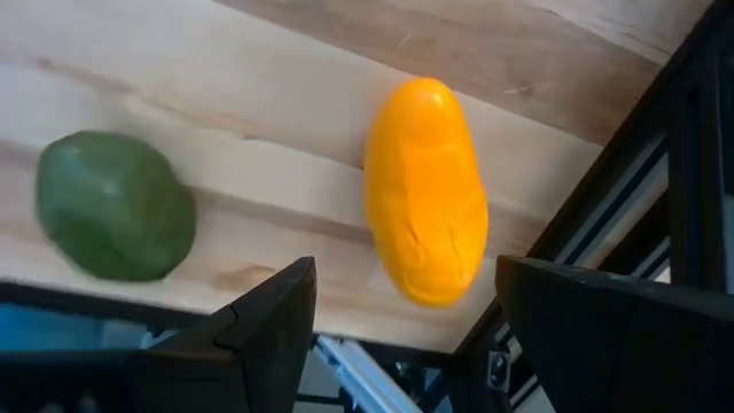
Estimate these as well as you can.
**Question:** Work out the vector from the gripper's fingertips to the orange mango, giving x, y, z in centimeters along the camera axes x right, y down, z forward.
**Answer:** (1.0, -2.6, 3.4)

**Question:** Give the vector from the gripper fingertips to the green avocado in centimeters, in the camera frame with x right, y down, z forward.
**Answer:** (-11.2, -1.9, 3.5)

